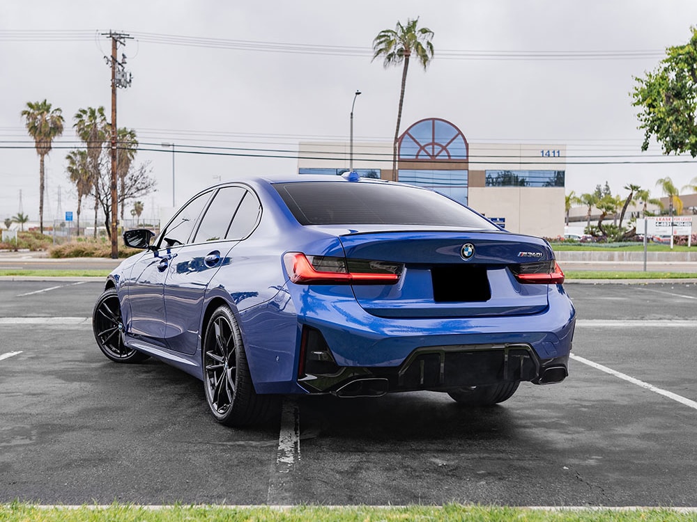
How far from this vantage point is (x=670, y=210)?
258ft

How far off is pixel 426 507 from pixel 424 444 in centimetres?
120

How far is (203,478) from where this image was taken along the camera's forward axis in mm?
3768

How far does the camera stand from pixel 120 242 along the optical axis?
141 ft

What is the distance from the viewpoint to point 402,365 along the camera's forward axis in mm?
4051

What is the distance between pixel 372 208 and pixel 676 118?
2250 cm

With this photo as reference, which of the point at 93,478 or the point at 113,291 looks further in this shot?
the point at 113,291

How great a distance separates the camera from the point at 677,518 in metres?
3.11

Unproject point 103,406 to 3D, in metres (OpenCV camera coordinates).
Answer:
(-1.76, 1.04, 5.45)

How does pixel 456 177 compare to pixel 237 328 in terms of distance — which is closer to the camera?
pixel 237 328

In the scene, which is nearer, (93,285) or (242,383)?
(242,383)

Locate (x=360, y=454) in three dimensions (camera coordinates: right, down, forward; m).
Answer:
(0.06, 1.07, 4.22)

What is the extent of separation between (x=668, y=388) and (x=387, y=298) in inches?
131

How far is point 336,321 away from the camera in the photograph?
13.1 ft

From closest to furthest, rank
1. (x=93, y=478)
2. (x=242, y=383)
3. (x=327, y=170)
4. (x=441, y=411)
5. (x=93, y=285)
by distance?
(x=93, y=478), (x=242, y=383), (x=441, y=411), (x=93, y=285), (x=327, y=170)

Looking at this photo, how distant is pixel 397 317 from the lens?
4066 mm

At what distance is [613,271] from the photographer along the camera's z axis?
1147 inches

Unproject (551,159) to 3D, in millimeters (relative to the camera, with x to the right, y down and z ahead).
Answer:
(16665, -8375, 62312)

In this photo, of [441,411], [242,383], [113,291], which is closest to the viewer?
[242,383]

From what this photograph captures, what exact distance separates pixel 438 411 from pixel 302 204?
177 cm

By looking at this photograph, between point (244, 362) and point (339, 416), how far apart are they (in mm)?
979

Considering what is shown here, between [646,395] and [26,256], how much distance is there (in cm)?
4063

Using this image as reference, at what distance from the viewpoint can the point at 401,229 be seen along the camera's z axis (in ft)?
14.3
